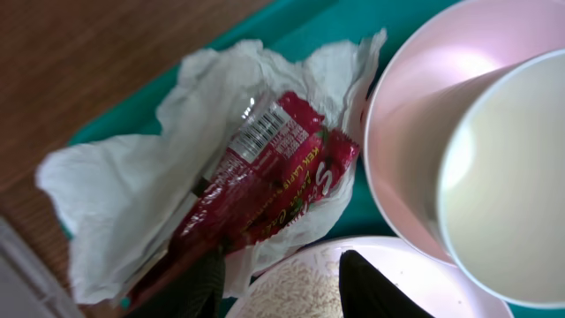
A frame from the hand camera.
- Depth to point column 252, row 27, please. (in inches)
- About 5.7 in from the camera.
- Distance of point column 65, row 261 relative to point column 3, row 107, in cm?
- 9.8 cm or so.
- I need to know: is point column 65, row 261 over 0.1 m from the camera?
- yes
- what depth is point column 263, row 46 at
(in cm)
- Roughly 15.6 cm.
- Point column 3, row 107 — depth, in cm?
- Maybe 16.3 cm.
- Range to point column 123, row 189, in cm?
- Point column 123, row 189 sits about 15.0 cm away.
